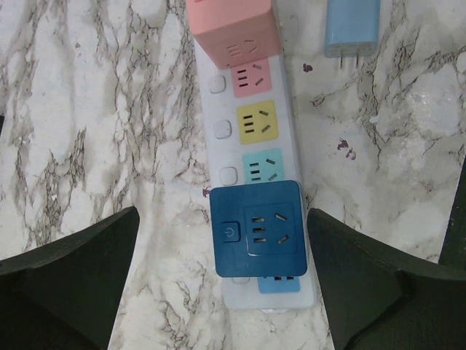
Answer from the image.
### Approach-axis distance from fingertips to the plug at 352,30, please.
Approx. 15.8 centimetres.

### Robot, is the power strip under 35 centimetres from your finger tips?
Yes

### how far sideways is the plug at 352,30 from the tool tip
Approximately 10.2 centimetres right.

